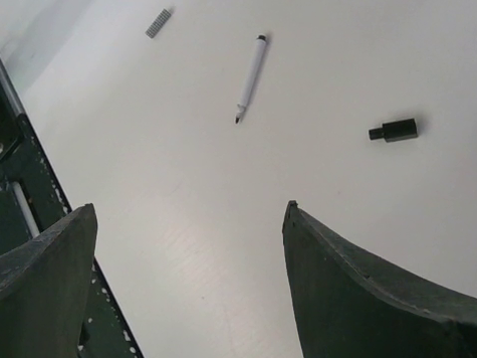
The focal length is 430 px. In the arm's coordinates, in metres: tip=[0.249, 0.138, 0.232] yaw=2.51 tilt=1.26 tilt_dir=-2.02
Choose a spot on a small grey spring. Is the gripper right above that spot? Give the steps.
Small grey spring: at (165, 13)
Spot straight below the gripper: (338, 267)
Error right in the image: about -0.160 m
Error up in the image: about 0.288 m
Image right, in the arm's axes = (cos(yaw), sin(yaw)) = (cos(2.51), sin(2.51)) = (-0.807, 0.590)
Image up, in the arm's axes = (-sin(yaw), cos(yaw)) = (-0.590, -0.807)
Move = error right * image right + error up * image up = -0.160 * (-0.807, 0.590) + 0.288 * (-0.590, -0.807) = (-0.041, -0.327) m
Target = tip + move = (0.249, 0.138) + (-0.041, -0.327) = (0.208, -0.189) m
Distance to move = sqrt((-0.041)^2 + (-0.327)^2) = 0.330 m
Lined up (within 0.02 m)? 0.330 >= 0.02, so no
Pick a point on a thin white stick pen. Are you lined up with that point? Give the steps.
Thin white stick pen: at (260, 40)
Spot straight below the gripper: (338, 267)
Error right in the image: about -0.048 m
Error up in the image: about 0.214 m
Image right, in the arm's axes = (cos(yaw), sin(yaw)) = (cos(2.51), sin(2.51)) = (-0.807, 0.590)
Image up, in the arm's axes = (-sin(yaw), cos(yaw)) = (-0.590, -0.807)
Move = error right * image right + error up * image up = -0.048 * (-0.807, 0.590) + 0.214 * (-0.590, -0.807) = (-0.088, -0.201) m
Target = tip + move = (0.249, 0.138) + (-0.088, -0.201) = (0.161, -0.063) m
Distance to move = sqrt((-0.088)^2 + (-0.201)^2) = 0.219 m
Lined up (within 0.02 m)? 0.219 >= 0.02, so no
